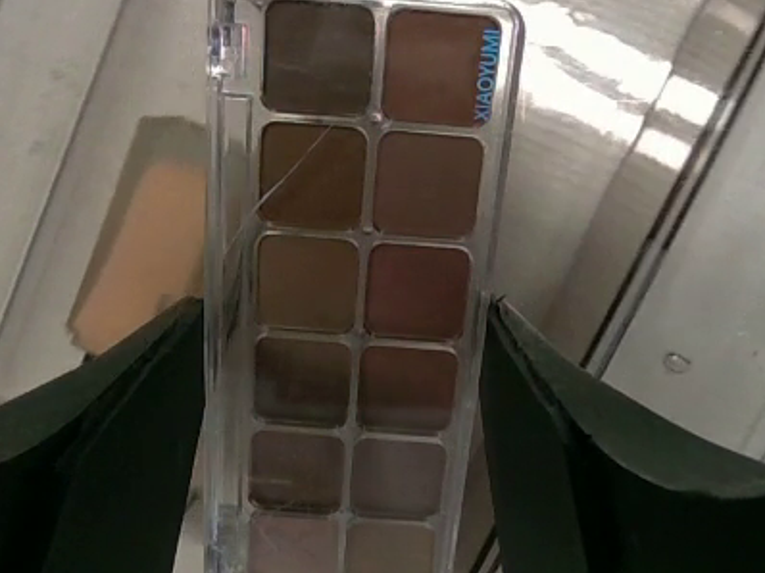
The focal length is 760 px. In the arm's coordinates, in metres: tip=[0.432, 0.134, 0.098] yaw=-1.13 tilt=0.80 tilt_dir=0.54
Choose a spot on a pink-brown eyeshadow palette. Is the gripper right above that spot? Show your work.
Pink-brown eyeshadow palette: pixel (360, 302)
Spot straight below the gripper: (345, 318)
Offset right in the picture ~ 0.004 m
Offset up in the picture ~ 0.005 m
Picture right, in the arm's axes = (cos(yaw), sin(yaw)) = (cos(-1.13), sin(-1.13)) = (0.427, -0.904)
Picture up, in the arm's axes = (-sin(yaw), cos(yaw)) = (0.904, 0.427)
Move = offset right * picture right + offset up * picture up = 0.004 * (0.427, -0.904) + 0.005 * (0.904, 0.427) = (0.006, -0.001) m
New position = tip + move = (0.432, 0.134) + (0.006, -0.001) = (0.438, 0.133) m
Distance to move = sqrt(0.006**2 + (-0.001)**2) = 0.006 m
Lined up (within 0.02 m)? 0.006 < 0.02, so yes
